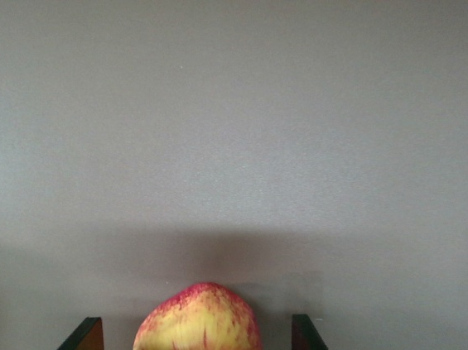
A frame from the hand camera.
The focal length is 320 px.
How far is the apple at column 197, row 347 from my fingertips? (Unit: cm)
Approximately 1.9cm.

